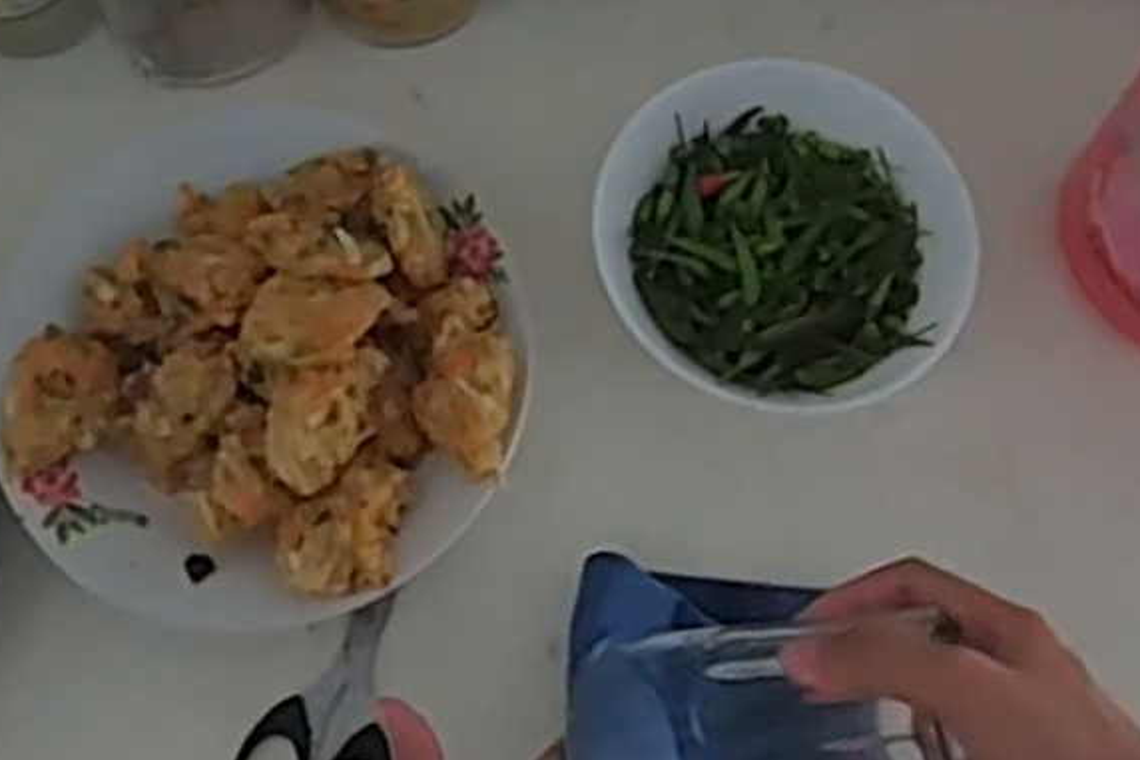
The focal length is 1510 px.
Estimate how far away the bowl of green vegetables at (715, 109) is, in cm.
61.2
